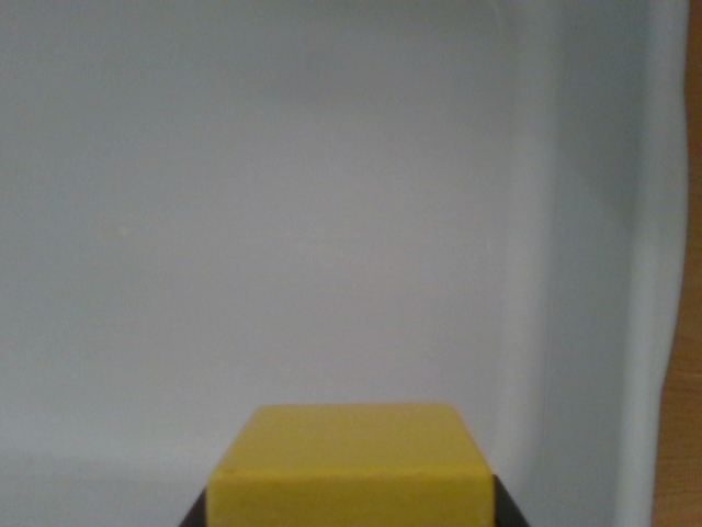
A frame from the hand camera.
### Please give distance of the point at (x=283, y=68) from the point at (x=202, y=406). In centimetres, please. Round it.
They're about 22 centimetres apart.

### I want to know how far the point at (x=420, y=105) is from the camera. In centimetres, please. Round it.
I'd say 41 centimetres.

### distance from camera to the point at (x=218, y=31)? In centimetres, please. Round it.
About 41 centimetres.

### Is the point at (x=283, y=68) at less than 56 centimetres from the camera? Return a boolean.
True

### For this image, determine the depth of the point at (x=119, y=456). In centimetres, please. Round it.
It's about 43 centimetres away.

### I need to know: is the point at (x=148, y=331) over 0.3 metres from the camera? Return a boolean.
True

